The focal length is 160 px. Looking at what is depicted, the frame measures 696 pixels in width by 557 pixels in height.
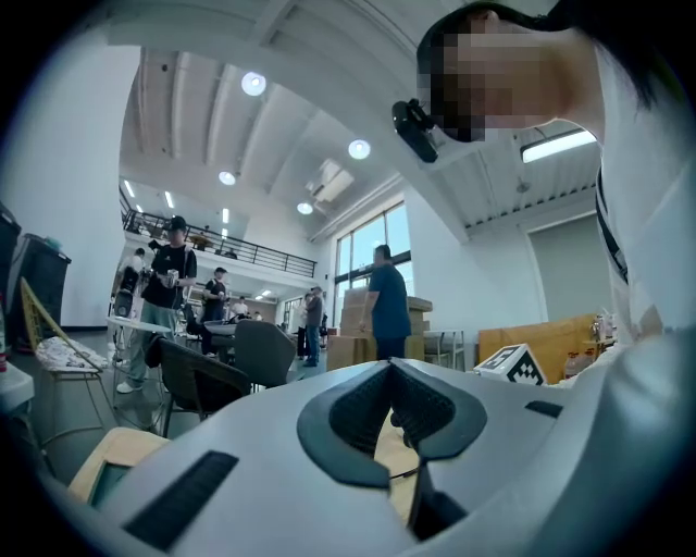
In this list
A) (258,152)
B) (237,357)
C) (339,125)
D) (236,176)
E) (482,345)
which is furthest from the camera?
(236,176)

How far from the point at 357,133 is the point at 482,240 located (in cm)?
306.1

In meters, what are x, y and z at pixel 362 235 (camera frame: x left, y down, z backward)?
(-0.389, -1.498, -5.587)

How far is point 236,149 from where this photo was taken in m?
3.77

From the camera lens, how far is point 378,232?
510.8cm

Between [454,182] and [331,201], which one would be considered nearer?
[454,182]

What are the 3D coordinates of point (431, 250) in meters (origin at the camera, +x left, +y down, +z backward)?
(-1.836, -0.642, -3.546)

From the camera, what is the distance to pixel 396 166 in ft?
4.91

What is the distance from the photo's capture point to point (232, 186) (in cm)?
486.4

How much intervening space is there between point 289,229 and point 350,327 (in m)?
4.90

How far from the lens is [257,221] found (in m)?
5.33

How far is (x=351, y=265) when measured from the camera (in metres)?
5.65

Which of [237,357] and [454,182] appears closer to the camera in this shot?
[237,357]

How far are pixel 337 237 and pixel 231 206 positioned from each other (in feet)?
13.61

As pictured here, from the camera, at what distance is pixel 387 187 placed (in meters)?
4.29

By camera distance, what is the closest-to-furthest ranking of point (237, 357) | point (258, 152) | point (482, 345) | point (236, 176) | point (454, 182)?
point (237, 357)
point (454, 182)
point (482, 345)
point (258, 152)
point (236, 176)

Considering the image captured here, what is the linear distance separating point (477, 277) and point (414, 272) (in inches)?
55.14

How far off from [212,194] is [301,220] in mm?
3603

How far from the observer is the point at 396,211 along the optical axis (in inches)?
187.47

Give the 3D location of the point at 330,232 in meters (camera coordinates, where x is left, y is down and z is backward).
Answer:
(0.806, -1.746, -6.022)

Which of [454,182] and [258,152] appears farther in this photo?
[258,152]

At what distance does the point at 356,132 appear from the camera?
3.753 ft

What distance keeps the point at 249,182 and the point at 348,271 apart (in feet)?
16.65
